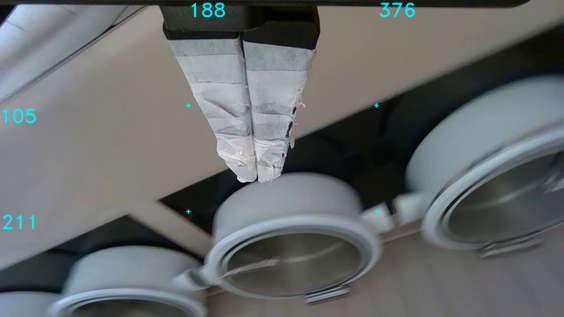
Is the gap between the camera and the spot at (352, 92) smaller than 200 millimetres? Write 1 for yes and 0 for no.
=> 0
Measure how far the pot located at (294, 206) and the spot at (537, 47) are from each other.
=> around 422 millimetres
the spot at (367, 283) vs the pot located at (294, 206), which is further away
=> the spot at (367, 283)
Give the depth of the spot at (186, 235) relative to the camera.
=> around 676 millimetres
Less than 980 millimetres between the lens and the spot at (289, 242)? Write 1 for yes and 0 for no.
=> 1
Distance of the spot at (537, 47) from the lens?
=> around 399 millimetres
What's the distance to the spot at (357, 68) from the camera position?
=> around 399 millimetres
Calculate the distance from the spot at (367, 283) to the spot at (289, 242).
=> around 218 millimetres
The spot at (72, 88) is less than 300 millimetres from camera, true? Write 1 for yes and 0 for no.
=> 0
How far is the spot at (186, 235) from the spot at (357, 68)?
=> around 533 millimetres
